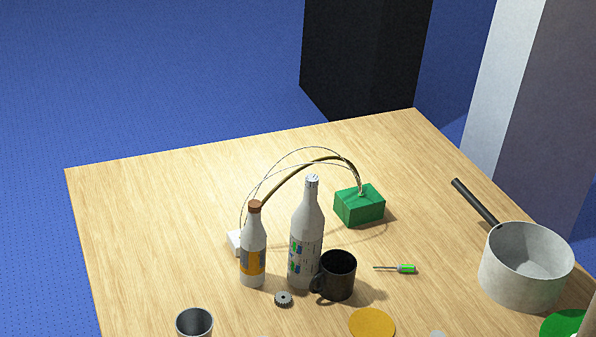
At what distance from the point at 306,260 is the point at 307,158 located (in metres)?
0.542

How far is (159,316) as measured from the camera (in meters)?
1.442

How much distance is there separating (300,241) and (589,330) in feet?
2.004

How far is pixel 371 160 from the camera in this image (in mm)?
1979

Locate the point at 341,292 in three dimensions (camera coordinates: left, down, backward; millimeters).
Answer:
(-99, 283, -1492)

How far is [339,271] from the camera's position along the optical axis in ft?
5.130

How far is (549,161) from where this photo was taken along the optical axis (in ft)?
8.693

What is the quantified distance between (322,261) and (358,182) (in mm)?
296

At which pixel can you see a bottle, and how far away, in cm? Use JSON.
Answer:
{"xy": [306, 236], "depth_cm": 143.8}

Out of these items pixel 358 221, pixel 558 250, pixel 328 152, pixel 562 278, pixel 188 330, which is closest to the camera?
pixel 188 330

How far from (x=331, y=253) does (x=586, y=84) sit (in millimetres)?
1471

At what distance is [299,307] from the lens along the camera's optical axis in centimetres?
148.7

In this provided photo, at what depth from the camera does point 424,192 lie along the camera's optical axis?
6.131 feet

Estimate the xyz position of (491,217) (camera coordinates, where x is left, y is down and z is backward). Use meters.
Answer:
(-0.477, 0.120, -1.607)

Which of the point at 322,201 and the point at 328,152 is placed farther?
the point at 328,152

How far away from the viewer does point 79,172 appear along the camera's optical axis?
1839mm

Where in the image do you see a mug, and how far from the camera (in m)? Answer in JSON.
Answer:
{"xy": [332, 282], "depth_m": 1.474}

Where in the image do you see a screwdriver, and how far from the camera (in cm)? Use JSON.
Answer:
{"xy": [400, 267], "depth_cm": 158.9}

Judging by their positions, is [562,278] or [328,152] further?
[328,152]

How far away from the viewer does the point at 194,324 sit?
1.364 metres
